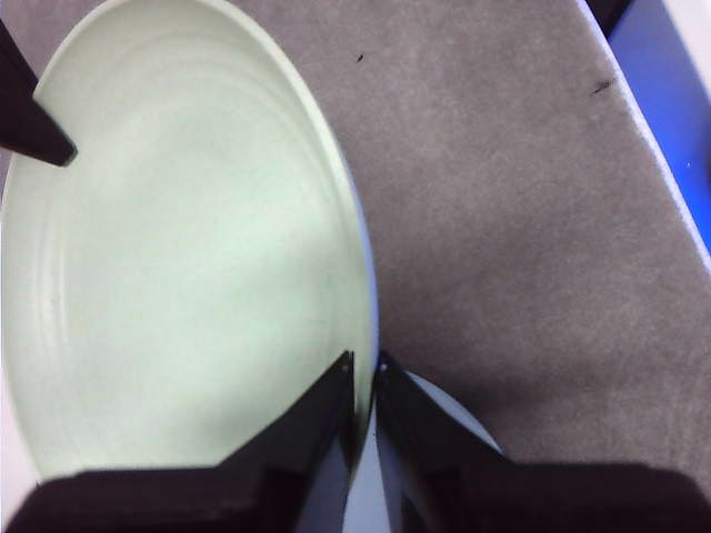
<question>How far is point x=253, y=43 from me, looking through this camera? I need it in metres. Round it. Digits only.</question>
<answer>0.13</answer>
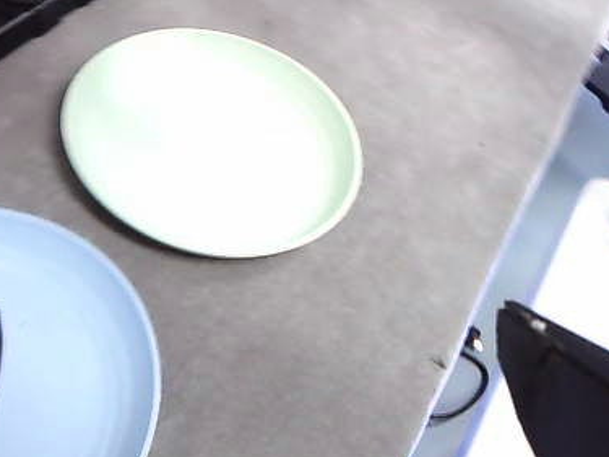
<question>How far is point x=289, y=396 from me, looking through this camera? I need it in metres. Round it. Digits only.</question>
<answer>0.42</answer>
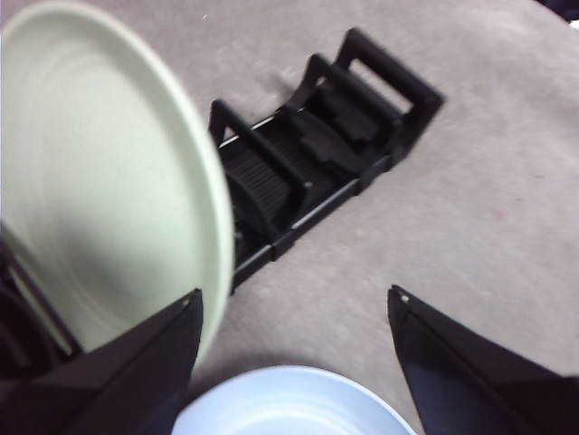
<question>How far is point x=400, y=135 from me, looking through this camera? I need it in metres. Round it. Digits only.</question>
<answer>0.41</answer>
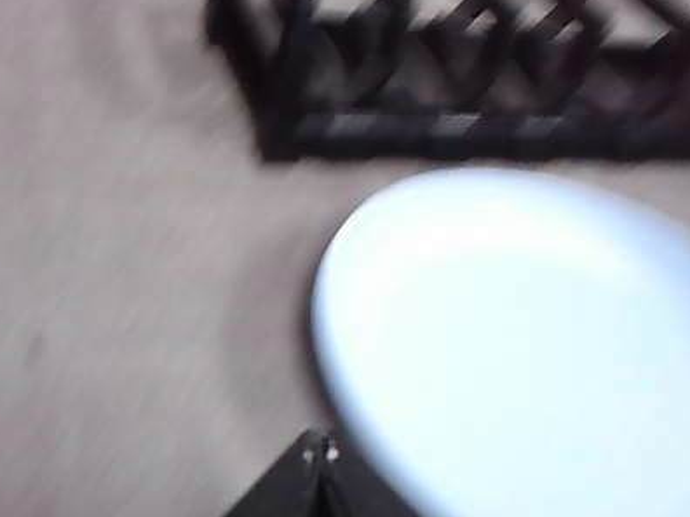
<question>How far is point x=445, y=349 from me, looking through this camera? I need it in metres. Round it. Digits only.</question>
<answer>0.29</answer>
